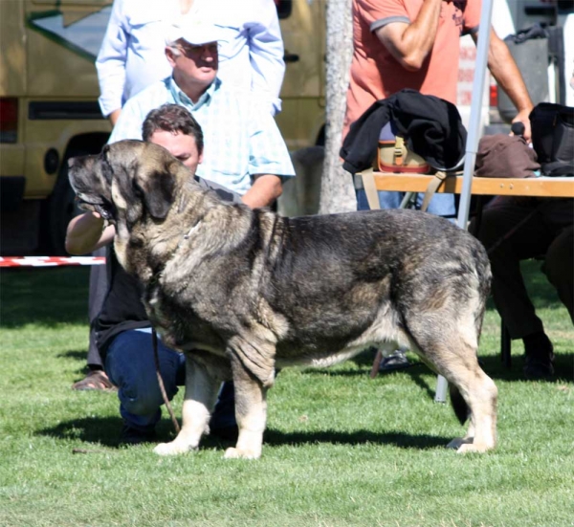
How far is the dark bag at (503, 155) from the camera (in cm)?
1225.0
